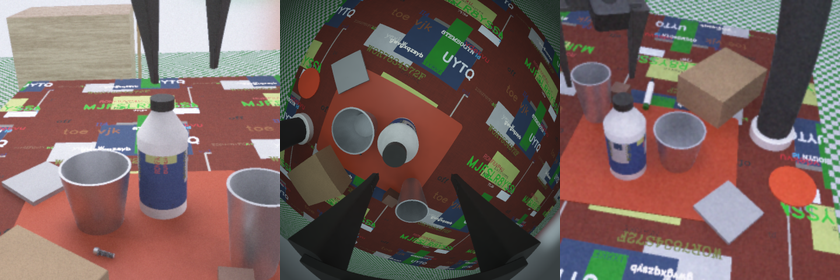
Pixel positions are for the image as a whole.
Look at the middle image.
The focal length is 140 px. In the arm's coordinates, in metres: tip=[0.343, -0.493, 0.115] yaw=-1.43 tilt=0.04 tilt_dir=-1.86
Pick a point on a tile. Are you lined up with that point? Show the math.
Tile: pixel (350, 71)
Going straight down, the gripper lands at: (413, 154)
Gap right in the image ≈ -0.147 m
Gap up in the image ≈ 0.160 m
Image right, in the arm's axes = (cos(yaw), sin(yaw)) = (cos(-1.43), sin(-1.43)) = (0.140, -0.990)
Image up, in the arm's axes = (-sin(yaw), cos(yaw)) = (0.990, 0.140)
Move = gap right × image right + gap up × image up = -0.147 × (0.140, -0.990) + 0.160 × (0.990, 0.140) = (0.138, 0.168) m
Target = tip + move = (0.343, -0.493) + (0.138, 0.168) = (0.481, -0.325) m
Length of the move = √(0.138² + 0.168²) = 0.217 m
Lined up (within 0.02 m)? 0.217 ≥ 0.02, so no
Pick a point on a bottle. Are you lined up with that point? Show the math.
Bottle: pixel (396, 149)
Going straight down, the gripper lands at: (413, 154)
Gap right in the image ≈ -0.021 m
Gap up in the image ≈ 0.022 m
Image right, in the arm's axes = (cos(yaw), sin(yaw)) = (cos(-1.43), sin(-1.43)) = (0.140, -0.990)
Image up, in the arm's axes = (-sin(yaw), cos(yaw)) = (0.990, 0.140)
Move = gap right × image right + gap up × image up = -0.021 × (0.140, -0.990) + 0.022 × (0.990, 0.140) = (0.019, 0.024) m
Target = tip + move = (0.343, -0.493) + (0.019, 0.024) = (0.362, -0.469) m
Length of the move = √(0.019² + 0.024²) = 0.031 m
Lined up (within 0.02 m)? 0.031 ≥ 0.02, so no
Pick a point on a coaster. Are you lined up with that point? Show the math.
Coaster: pixel (309, 83)
Going straight down, the gripper lands at: (413, 154)
Gap right in the image ≈ -0.286 m
Gap up in the image ≈ 0.156 m
Image right, in the arm's axes = (cos(yaw), sin(yaw)) = (cos(-1.43), sin(-1.43)) = (0.140, -0.990)
Image up, in the arm's axes = (-sin(yaw), cos(yaw)) = (0.990, 0.140)
Move = gap right × image right + gap up × image up = -0.286 × (0.140, -0.990) + 0.156 × (0.990, 0.140) = (0.114, 0.305) m
Target = tip + move = (0.343, -0.493) + (0.114, 0.305) = (0.457, -0.188) m
Length of the move = √(0.114² + 0.305²) = 0.326 m
Lined up (within 0.02 m)? 0.326 ≥ 0.02, so no
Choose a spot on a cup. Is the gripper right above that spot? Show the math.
Cup: pixel (354, 130)
Going straight down, the gripper lands at: (413, 154)
Gap right in the image ≈ -0.140 m
Gap up in the image ≈ 0.020 m
Image right, in the arm's axes = (cos(yaw), sin(yaw)) = (cos(-1.43), sin(-1.43)) = (0.140, -0.990)
Image up, in the arm's axes = (-sin(yaw), cos(yaw)) = (0.990, 0.140)
Move = gap right × image right + gap up × image up = -0.140 × (0.140, -0.990) + 0.020 × (0.990, 0.140) = (0.000, 0.141) m
Target = tip + move = (0.343, -0.493) + (0.000, 0.141) = (0.343, -0.352) m
Length of the move = √(0.000² + 0.141²) = 0.141 m
Lined up (within 0.02 m)? 0.141 ≥ 0.02, so no
